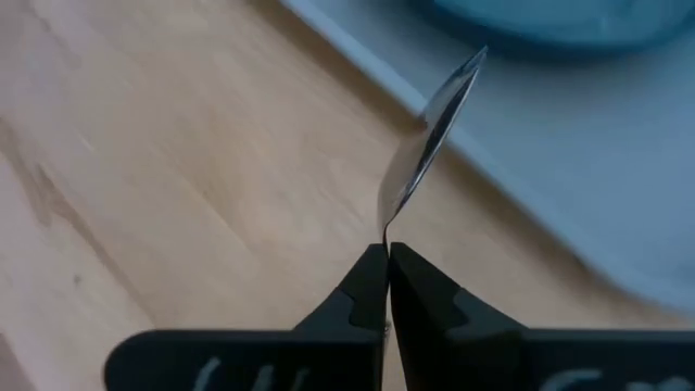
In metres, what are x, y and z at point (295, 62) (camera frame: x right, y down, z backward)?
(-0.029, -0.075, -0.195)

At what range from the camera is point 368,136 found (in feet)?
0.591

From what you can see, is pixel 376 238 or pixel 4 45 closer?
pixel 376 238

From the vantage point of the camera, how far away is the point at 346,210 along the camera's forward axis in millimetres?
165

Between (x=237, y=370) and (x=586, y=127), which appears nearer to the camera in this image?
(x=237, y=370)

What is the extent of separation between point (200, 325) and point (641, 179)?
0.730 ft

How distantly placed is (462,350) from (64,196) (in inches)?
7.25

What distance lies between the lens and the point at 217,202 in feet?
0.533

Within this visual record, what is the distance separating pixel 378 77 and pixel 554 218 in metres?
0.115

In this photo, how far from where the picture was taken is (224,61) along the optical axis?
0.192 meters

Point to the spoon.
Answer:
[430,128]

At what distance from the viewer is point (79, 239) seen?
153 millimetres

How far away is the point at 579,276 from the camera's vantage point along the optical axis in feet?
0.523

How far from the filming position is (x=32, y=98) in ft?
0.579

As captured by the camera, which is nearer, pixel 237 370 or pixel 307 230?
pixel 237 370

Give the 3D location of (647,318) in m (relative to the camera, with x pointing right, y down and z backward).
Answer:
(0.132, 0.054, -0.154)

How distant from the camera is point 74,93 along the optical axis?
0.586 feet

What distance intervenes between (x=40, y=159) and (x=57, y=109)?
28 millimetres
